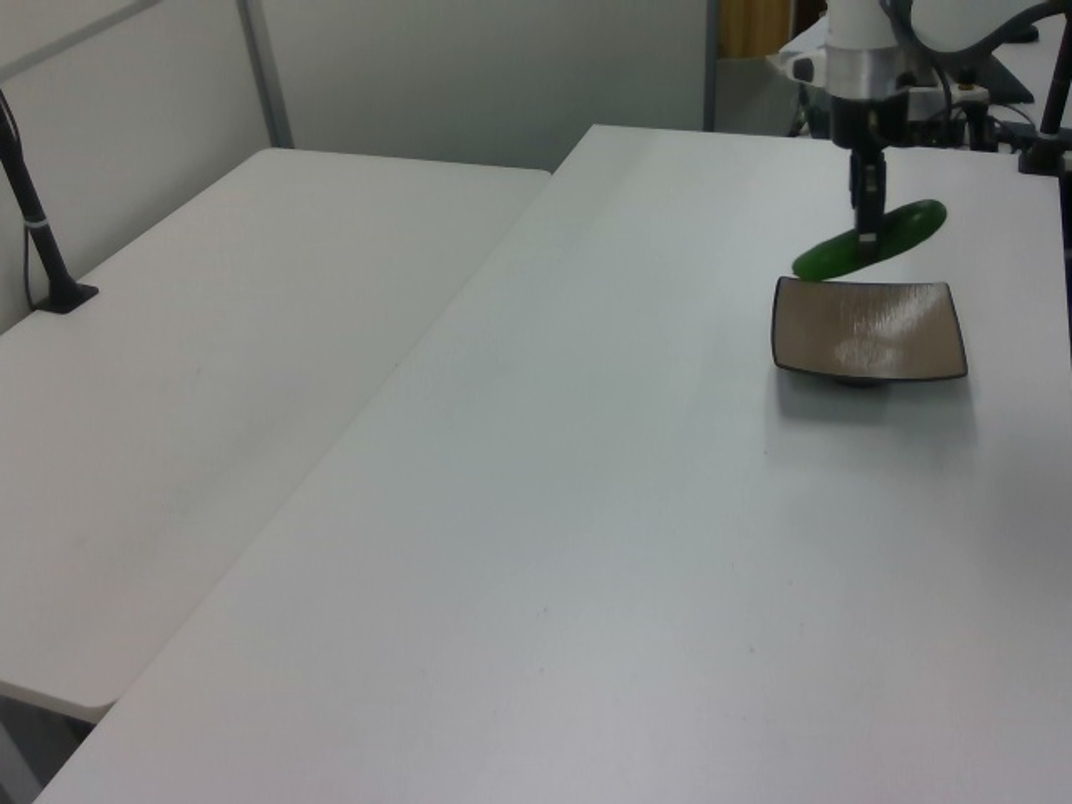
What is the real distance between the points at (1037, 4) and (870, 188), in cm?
24.0
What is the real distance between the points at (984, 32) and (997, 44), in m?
0.020
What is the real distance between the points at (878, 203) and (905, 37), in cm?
19.4
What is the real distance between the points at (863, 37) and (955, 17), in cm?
13.5
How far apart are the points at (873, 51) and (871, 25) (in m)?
0.025
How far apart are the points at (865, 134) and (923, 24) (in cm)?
17.5
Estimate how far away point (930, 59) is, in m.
0.879
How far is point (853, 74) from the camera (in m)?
0.989
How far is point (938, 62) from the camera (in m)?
0.879
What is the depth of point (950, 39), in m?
0.852
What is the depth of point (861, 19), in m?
0.960
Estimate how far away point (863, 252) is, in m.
1.098
